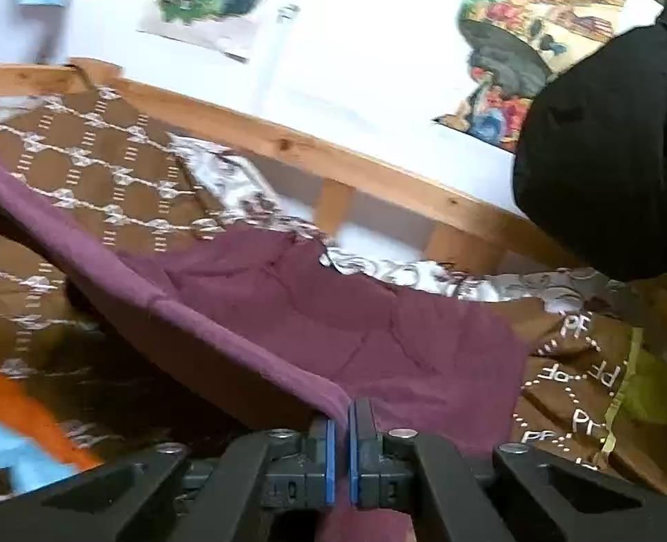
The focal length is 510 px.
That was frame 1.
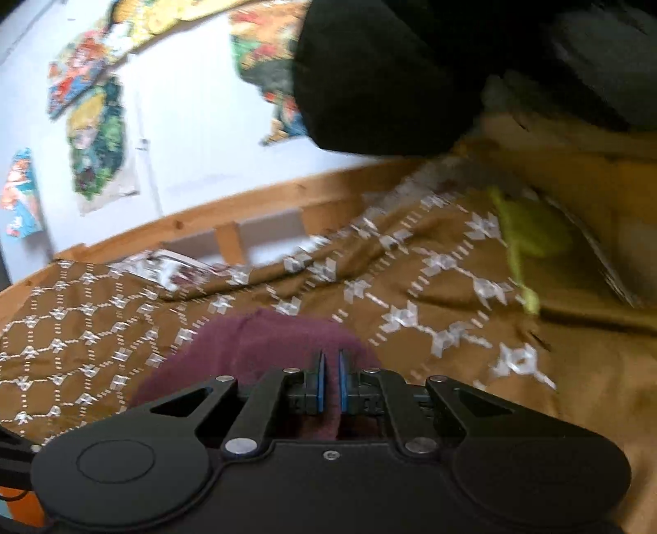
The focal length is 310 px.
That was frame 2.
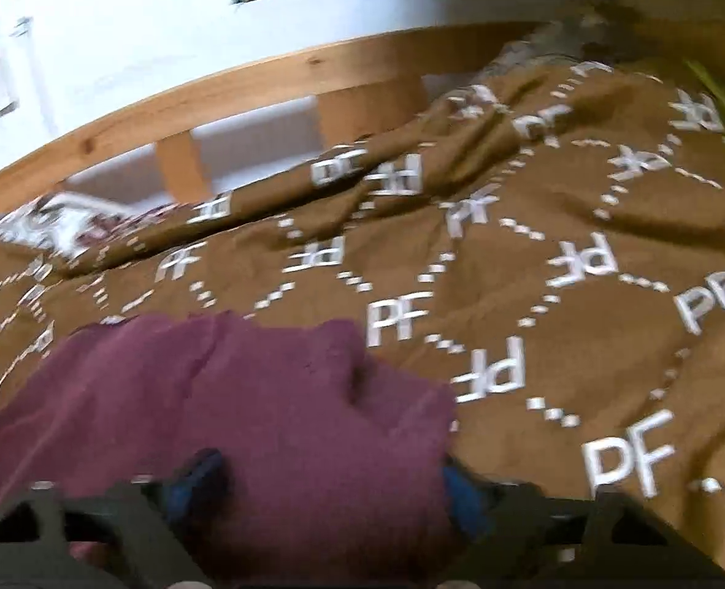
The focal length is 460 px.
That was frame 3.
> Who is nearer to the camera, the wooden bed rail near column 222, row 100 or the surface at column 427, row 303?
The surface at column 427, row 303.
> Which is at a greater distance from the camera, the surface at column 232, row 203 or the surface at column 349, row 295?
The surface at column 232, row 203.
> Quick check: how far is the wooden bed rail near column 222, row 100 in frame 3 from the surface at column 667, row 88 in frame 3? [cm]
42.5 cm.
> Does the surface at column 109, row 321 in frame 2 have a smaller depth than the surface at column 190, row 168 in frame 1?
Yes.
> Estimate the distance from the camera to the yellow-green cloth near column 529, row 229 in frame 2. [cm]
27.4 cm.
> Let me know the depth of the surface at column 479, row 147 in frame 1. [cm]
82.6 cm.
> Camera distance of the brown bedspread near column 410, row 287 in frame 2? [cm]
29.9 cm.
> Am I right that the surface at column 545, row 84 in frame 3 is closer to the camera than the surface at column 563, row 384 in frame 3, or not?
No.
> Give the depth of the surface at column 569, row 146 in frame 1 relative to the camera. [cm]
50.3 cm.
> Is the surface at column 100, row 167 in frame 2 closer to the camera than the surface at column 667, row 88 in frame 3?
No.
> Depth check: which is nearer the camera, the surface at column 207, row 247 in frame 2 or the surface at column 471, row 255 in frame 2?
The surface at column 471, row 255 in frame 2.
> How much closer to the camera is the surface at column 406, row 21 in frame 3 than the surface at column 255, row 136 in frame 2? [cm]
11.3 cm.
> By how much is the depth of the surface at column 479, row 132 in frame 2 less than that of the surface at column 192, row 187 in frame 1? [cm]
24.7 cm.
